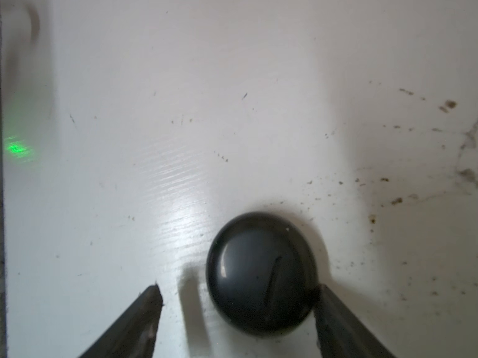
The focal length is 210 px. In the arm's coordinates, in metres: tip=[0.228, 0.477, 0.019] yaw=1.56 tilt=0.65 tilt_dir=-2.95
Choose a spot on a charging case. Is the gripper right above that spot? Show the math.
Charging case: pixel (259, 272)
Going straight down, the gripper lands at: (234, 298)
Gap right in the picture ~ 0.012 m
Gap up in the picture ~ 0.013 m
Picture right, in the arm's axes = (cos(yaw), sin(yaw)) = (cos(1.56), sin(1.56)) = (0.011, 1.000)
Picture up, in the arm's axes = (-sin(yaw), cos(yaw)) = (-1.000, 0.011)
Move = gap right * picture right + gap up * picture up = 0.012 * (0.011, 1.000) + 0.013 * (-1.000, 0.011) = (-0.013, 0.012) m
Target = tip + move = (0.228, 0.477) + (-0.013, 0.012) = (0.215, 0.489) m
Distance to move = sqrt((-0.013)**2 + 0.012**2) = 0.018 m
Lined up (within 0.02 m)? 0.018 < 0.02, so yes
